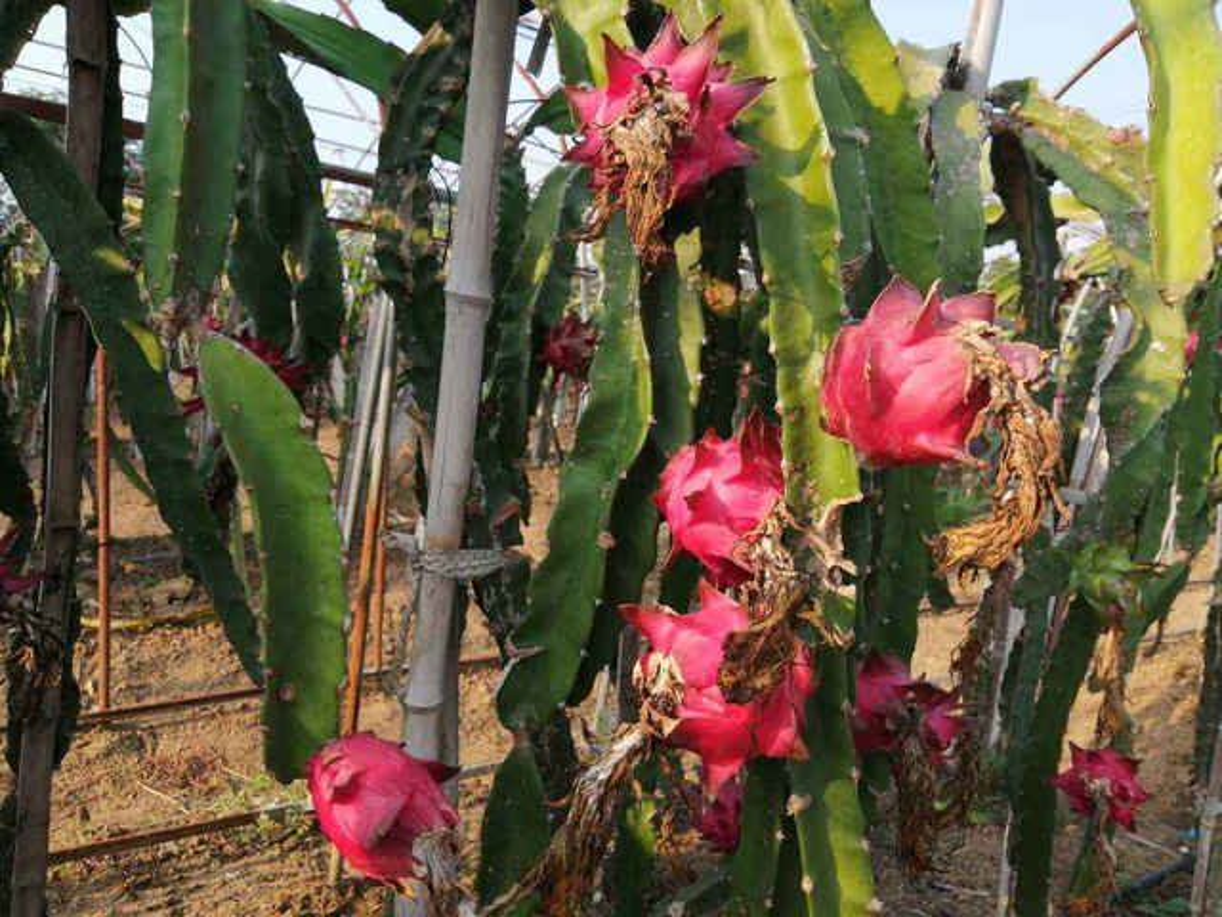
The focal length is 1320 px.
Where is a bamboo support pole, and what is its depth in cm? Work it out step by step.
Location: (371, 539)
Edges: (348, 734), (390, 321)
Size in the image = sqrt((390 - 348)^2 + (734 - 321)^2) = 415 px
Real size ≈ 53.1 cm
Depth = focal length * real size / size in the image = 1320 * 53.1 / 415 = 168.9 cm
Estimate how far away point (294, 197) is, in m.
1.106
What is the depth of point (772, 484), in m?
0.766
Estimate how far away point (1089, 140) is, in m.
1.095
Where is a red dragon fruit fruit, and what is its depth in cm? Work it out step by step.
Location: (659, 128)
Edges: (594, 235), (718, 18)
Size in the image = sqrt((718 - 594)^2 + (235 - 18)^2) = 250 px
Real size ≈ 14.5 cm
Depth = focal length * real size / size in the image = 1320 * 14.5 / 250 = 76.6 cm
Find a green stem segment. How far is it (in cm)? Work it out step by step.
Location: (285, 551)
Edges: (243, 348), (304, 772)
Size in the image = sqrt((304 - 243)^2 + (772 - 348)^2) = 428 px
Real size ≈ 28.2 cm
Depth = focal length * real size / size in the image = 1320 * 28.2 / 428 = 87.0 cm
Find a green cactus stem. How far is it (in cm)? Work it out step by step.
Location: (585, 503)
Edges: (531, 721), (623, 224)
Size in the image = sqrt((623 - 531)^2 + (721 - 224)^2) = 505 px
Real size ≈ 32.9 cm
Depth = focal length * real size / size in the image = 1320 * 32.9 / 505 = 86.0 cm
